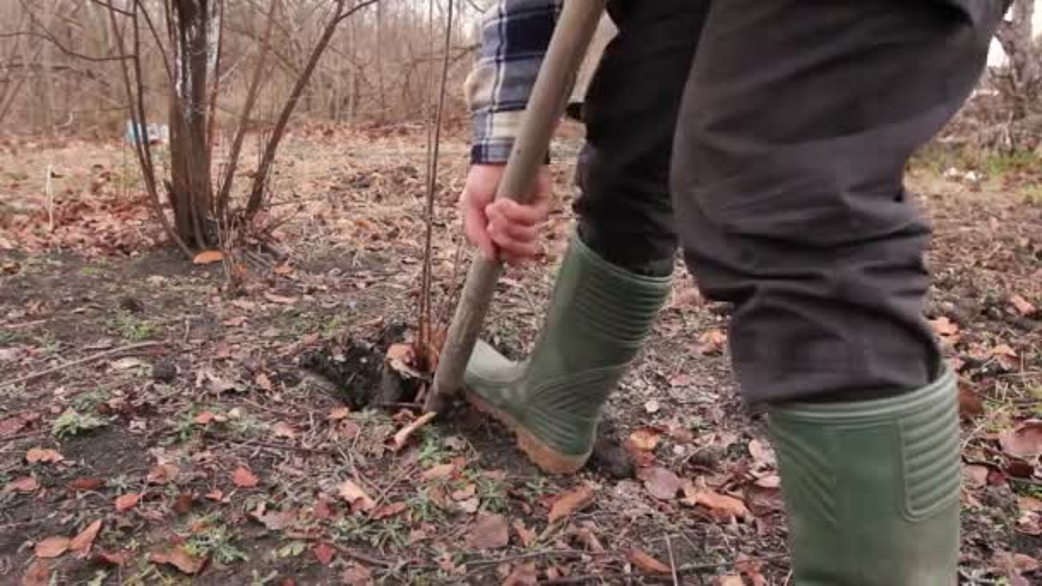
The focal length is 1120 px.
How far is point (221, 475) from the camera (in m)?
1.51
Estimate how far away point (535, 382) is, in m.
1.56
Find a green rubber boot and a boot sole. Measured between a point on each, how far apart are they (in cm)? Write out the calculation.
Green rubber boot: at (569, 358), depth ≈ 151.2 cm
Boot sole: at (532, 441), depth ≈ 157.1 cm
Gap in the image plane ≈ 12.8 cm
Depth gap = 157.1 - 151.2 = 5.9 cm
Total distance = √(gap in the image plane² + depth gap²) = √(12.8² + 5.9²) = 14.1 cm
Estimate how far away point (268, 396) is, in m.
1.72
